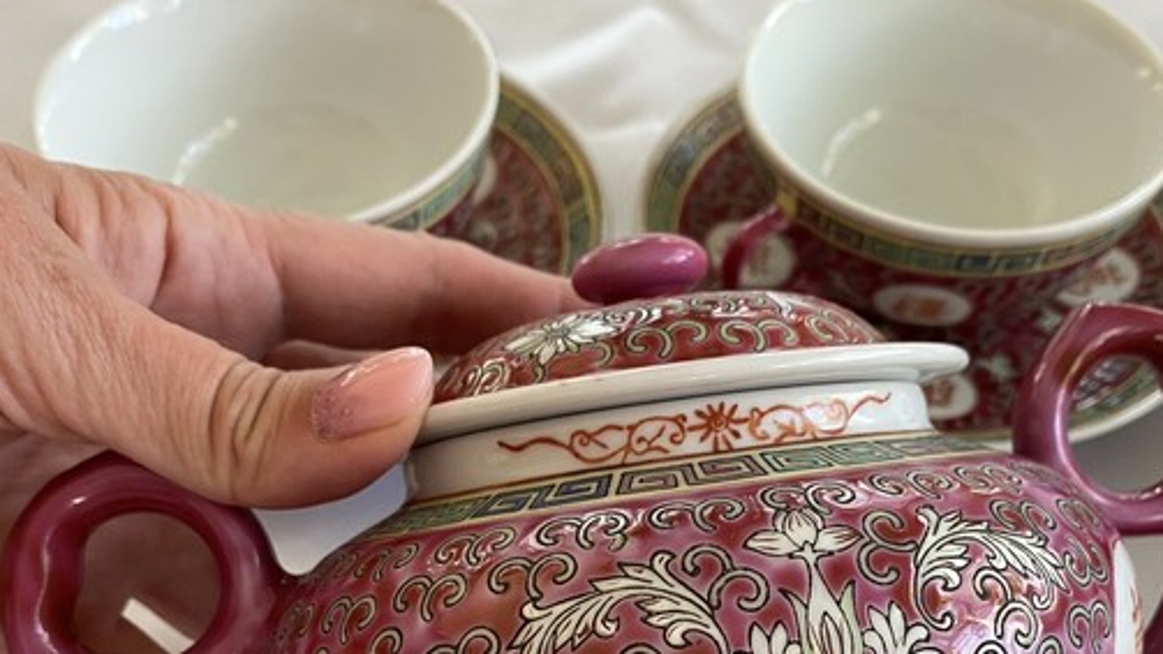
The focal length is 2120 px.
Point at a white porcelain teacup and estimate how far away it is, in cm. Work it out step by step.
Position in the image: (280, 91)
Opposite edges: (45, 77), (493, 105)
Span in pixels = sqrt((493 - 45)**2 + (105 - 77)**2) = 449 px
Actual span ~ 10.2 cm
Depth = focal length * actual span / span in pixels = 2120 * 10.2 / 449 = 48.2 cm
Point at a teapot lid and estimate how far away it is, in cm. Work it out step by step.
Position in the image: (662, 343)
Opposite edges: (435, 380), (958, 347)
Span in pixels = sqrt((958 - 435)**2 + (380 - 347)**2) = 524 px
Actual span ~ 7.4 cm
Depth = focal length * actual span / span in pixels = 2120 * 7.4 / 524 = 29.9 cm
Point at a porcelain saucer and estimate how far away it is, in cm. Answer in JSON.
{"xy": [986, 387], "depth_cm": 43.4}
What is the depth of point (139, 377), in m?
0.305
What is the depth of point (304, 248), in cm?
39.1
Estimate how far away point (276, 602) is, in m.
0.305
